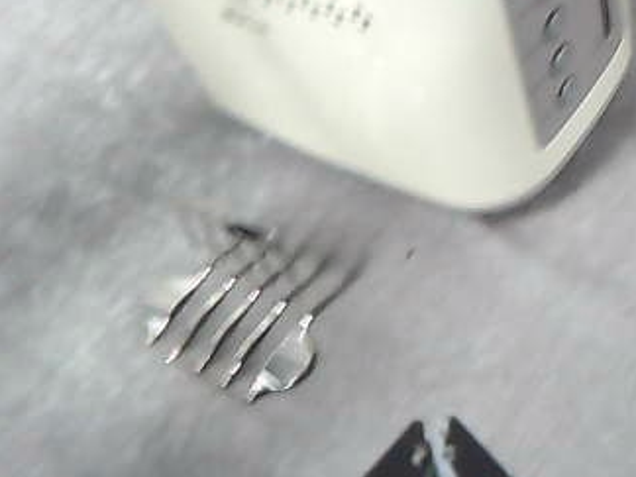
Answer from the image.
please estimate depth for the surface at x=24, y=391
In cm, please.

50.6 centimeters

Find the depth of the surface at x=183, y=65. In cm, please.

62.2 centimeters

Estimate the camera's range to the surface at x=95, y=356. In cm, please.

50.3 centimeters

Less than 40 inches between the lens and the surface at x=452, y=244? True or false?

True

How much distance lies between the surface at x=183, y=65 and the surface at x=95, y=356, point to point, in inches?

8.6 inches

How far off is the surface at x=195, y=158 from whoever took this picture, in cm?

56.6 centimeters

